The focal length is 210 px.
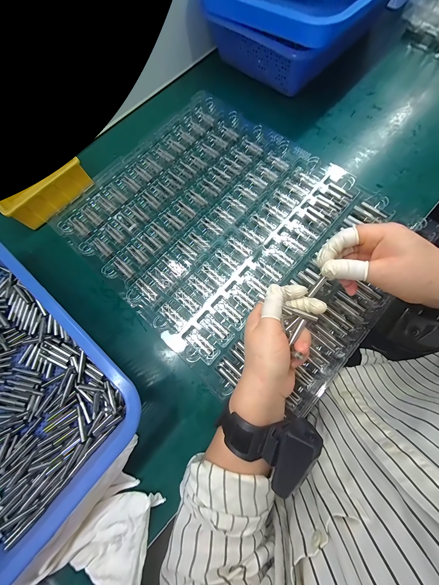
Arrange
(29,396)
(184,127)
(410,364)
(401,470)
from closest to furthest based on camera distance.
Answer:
(401,470)
(29,396)
(410,364)
(184,127)

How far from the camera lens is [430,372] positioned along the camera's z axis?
323 mm

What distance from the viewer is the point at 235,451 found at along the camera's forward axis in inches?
7.98

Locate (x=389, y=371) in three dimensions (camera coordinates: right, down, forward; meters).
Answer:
(0.283, 0.132, 0.346)

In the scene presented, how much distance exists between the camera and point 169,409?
28.7cm

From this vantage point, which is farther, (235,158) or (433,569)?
(235,158)

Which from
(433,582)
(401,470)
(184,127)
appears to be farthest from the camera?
(184,127)

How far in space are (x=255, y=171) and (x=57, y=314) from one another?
0.375m

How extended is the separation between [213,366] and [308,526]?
17.9cm

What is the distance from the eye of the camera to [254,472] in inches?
8.23

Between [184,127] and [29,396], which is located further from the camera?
[184,127]

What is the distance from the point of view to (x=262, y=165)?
1.235 ft

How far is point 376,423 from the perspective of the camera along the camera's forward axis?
0.263m

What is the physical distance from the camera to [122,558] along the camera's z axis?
0.772 feet

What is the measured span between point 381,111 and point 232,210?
1.206 feet

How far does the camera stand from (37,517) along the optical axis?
0.231 metres

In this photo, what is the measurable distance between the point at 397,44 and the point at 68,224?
793 millimetres

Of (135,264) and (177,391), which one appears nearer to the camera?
(177,391)

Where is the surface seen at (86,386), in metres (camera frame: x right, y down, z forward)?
(-0.183, 0.129, 0.286)

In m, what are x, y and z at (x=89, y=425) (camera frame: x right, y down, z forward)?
(-0.171, 0.175, 0.272)

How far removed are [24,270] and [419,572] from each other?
0.458m

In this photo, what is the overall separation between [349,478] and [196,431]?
0.178 m

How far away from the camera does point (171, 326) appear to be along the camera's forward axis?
0.997 feet
